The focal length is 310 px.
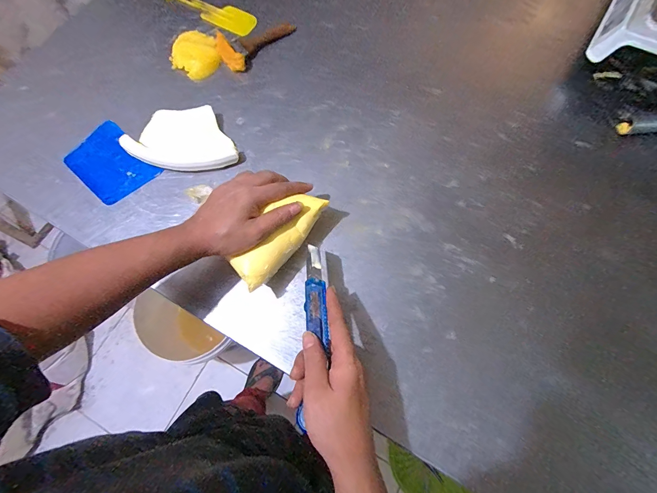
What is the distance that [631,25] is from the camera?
41.7 centimetres

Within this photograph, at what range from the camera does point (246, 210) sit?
332mm

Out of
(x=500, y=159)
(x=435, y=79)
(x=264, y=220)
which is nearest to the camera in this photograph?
(x=264, y=220)

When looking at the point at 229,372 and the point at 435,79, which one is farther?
the point at 229,372

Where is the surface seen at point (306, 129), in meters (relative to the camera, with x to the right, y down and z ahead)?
(-0.033, -0.175, 0.464)

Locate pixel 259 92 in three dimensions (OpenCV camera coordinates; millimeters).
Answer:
(-110, -244, 491)

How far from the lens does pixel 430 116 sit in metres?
0.464

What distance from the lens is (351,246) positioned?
1.331 feet

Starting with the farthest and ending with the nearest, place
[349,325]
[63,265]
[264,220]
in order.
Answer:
[349,325]
[264,220]
[63,265]

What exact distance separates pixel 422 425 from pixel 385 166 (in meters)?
0.325

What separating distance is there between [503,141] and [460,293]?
0.770 feet

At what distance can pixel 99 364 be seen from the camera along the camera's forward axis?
124.3 centimetres

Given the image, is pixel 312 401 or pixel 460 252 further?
pixel 460 252

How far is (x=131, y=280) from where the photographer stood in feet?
0.944

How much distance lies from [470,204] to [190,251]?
1.157ft

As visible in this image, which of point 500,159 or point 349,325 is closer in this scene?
point 349,325

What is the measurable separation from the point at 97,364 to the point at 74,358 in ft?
0.285

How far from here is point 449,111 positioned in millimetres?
464

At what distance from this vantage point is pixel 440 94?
0.475 metres

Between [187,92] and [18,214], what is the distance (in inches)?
60.05

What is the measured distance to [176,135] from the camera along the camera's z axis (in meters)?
0.452

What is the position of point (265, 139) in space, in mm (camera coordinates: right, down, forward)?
(-93, -159, 459)

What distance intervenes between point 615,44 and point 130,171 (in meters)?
0.706
